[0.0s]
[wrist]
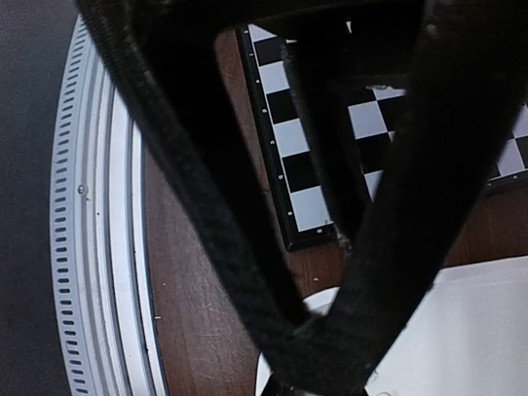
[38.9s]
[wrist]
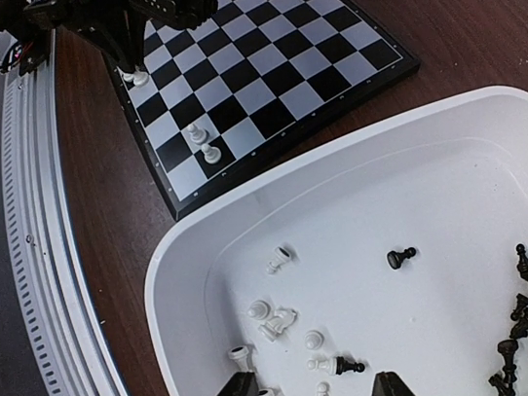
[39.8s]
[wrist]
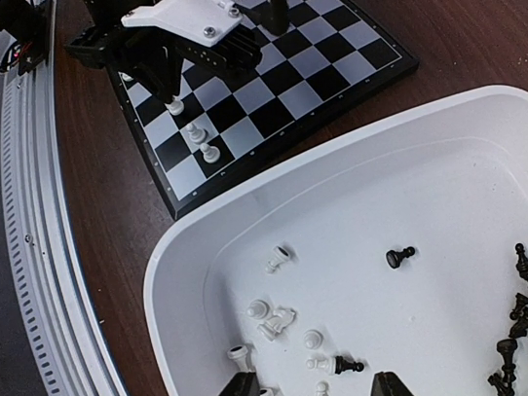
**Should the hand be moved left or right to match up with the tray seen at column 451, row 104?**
right

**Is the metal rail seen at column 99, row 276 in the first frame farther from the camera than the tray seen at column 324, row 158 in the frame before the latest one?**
Yes.

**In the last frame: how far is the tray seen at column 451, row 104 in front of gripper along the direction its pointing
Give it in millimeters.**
165

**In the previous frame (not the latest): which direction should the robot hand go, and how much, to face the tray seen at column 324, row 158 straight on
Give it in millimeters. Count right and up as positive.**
(8, 34)

